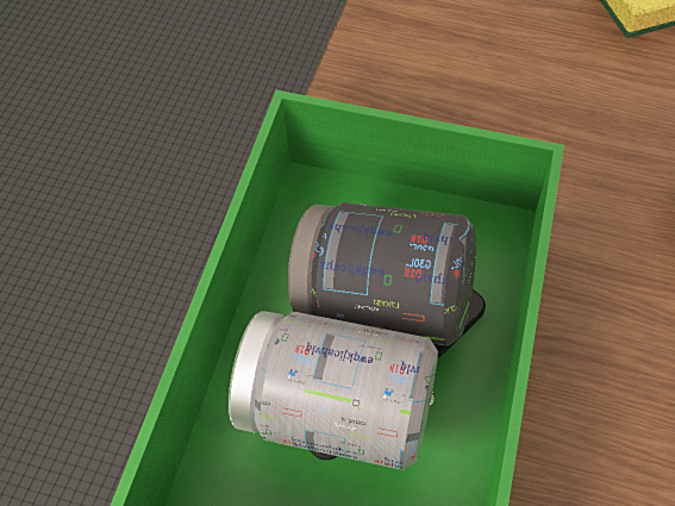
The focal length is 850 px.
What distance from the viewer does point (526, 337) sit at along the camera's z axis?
488mm

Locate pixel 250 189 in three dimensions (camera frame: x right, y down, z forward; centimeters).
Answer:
(-5.6, -4.1, 55.8)

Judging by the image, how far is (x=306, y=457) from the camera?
0.531 m

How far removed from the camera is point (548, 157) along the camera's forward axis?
1.854 feet

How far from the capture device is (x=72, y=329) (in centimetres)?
147.6

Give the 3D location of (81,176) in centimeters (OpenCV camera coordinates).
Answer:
(-48.1, -14.4, 164.1)

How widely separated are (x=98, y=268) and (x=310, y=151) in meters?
0.995

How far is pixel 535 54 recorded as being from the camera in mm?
703

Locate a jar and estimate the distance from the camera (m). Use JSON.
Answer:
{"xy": [385, 268], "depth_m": 0.494}

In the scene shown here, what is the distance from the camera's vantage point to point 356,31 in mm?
722

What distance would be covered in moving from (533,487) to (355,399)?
14.6 centimetres

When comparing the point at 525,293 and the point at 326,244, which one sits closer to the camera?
the point at 326,244

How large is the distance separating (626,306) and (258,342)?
0.874 ft

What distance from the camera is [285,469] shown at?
527 millimetres

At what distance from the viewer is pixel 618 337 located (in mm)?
568

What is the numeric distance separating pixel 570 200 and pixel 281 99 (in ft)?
0.740
